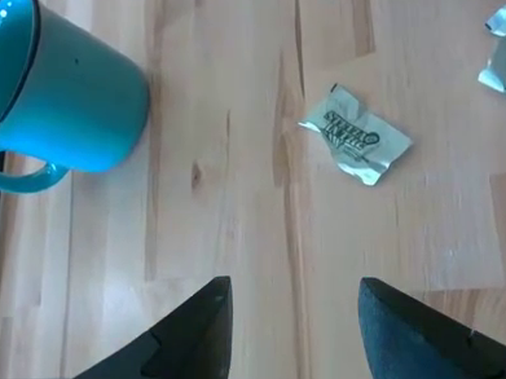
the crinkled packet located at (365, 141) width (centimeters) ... 3
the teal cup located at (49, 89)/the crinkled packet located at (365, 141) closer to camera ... crinkled packet
